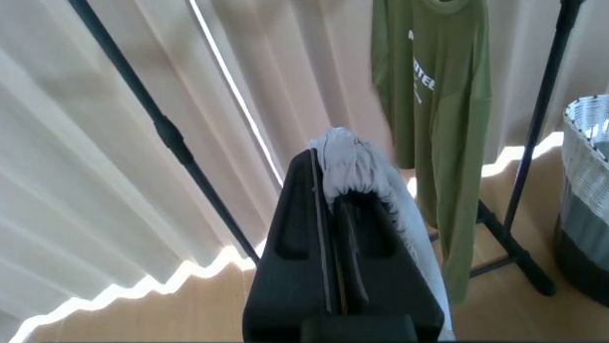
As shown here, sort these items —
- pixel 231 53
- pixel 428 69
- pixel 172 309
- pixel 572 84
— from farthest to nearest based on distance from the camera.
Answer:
pixel 172 309
pixel 572 84
pixel 231 53
pixel 428 69

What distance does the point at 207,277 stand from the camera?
1.224 meters

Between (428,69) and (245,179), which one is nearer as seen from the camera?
(428,69)

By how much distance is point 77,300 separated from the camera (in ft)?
4.002

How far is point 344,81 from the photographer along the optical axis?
30.52 inches

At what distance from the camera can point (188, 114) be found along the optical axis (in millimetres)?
740

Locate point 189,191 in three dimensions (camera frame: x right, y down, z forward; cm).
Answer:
(-32.2, 5.7, 90.0)

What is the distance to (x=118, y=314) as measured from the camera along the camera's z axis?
1.216 m

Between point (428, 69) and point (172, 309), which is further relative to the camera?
point (172, 309)

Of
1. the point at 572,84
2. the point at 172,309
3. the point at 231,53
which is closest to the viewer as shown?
the point at 231,53

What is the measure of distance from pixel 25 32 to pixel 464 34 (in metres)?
0.715

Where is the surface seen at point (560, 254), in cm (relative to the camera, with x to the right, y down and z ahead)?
(73.8, 24.0, 93.5)

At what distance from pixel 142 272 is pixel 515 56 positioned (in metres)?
1.315

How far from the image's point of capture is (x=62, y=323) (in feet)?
4.107

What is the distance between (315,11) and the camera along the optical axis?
0.651 metres

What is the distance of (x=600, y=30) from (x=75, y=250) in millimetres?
1571

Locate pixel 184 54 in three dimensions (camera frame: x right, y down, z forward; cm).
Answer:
(-23.8, -23.3, 63.7)

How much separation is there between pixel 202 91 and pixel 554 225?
1118 mm

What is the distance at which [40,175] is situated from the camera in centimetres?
78.5

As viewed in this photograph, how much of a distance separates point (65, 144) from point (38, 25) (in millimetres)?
278

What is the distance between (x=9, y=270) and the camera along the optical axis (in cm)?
102.8

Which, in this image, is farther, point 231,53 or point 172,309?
point 172,309

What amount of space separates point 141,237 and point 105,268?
22.3cm
